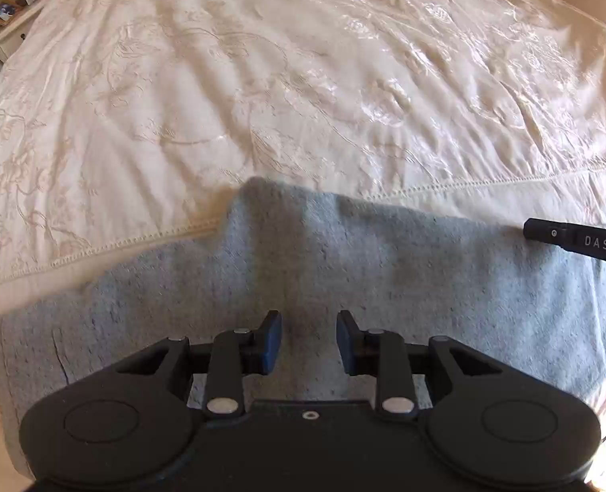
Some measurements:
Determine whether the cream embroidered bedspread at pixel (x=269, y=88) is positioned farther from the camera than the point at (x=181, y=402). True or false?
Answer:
True.
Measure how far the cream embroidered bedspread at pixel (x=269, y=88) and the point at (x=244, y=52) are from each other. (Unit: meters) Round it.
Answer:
0.07
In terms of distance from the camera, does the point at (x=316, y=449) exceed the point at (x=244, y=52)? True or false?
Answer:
False.
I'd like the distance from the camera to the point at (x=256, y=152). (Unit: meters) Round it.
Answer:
0.23
